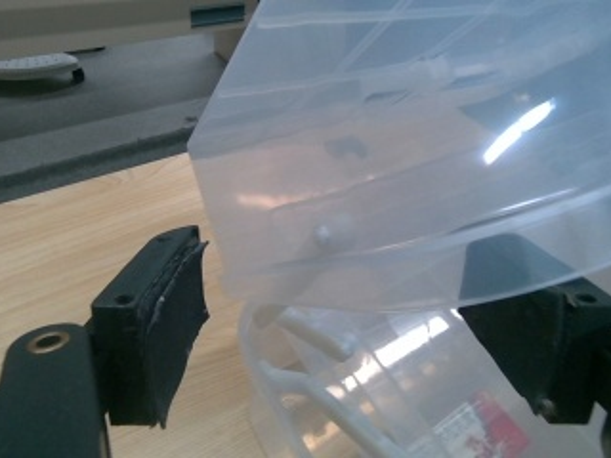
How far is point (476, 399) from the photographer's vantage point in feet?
1.012

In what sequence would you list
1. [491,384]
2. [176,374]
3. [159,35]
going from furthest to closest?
[159,35]
[491,384]
[176,374]

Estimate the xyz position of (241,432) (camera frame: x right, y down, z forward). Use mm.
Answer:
(-43, 136, 274)

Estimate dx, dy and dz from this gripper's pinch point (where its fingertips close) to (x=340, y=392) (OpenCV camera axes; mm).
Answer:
(20, 111, 188)

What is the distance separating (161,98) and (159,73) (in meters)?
0.222

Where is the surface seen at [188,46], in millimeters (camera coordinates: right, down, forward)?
(-583, -904, 2028)

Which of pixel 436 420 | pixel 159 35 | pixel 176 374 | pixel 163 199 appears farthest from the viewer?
pixel 159 35

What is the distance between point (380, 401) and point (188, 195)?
0.274 meters

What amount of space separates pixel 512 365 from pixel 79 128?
1.632 metres

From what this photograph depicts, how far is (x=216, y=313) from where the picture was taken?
33.6 centimetres

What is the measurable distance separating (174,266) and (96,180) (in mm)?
405

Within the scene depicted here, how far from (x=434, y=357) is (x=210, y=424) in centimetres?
17.7

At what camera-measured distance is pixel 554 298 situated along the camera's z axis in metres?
0.073

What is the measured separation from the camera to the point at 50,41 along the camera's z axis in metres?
1.205

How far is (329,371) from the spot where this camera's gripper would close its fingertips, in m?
0.222

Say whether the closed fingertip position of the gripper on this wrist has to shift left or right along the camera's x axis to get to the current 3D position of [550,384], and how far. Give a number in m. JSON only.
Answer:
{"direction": "right", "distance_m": 0.038}

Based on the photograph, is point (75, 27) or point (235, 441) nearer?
point (235, 441)

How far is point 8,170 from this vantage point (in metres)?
1.233

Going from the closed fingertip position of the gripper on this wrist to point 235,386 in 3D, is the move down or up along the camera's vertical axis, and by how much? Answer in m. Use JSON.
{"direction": "down", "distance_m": 0.106}

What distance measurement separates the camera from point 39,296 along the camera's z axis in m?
0.326

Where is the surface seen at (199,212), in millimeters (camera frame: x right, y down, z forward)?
(-108, -16, 418)

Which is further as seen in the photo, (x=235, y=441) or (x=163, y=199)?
(x=163, y=199)

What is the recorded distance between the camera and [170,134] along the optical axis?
148.3 centimetres

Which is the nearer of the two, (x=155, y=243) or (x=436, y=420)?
(x=155, y=243)

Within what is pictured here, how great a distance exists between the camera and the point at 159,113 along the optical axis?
1.567 m

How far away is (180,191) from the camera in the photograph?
0.436 meters

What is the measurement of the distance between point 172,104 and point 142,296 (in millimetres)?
1709
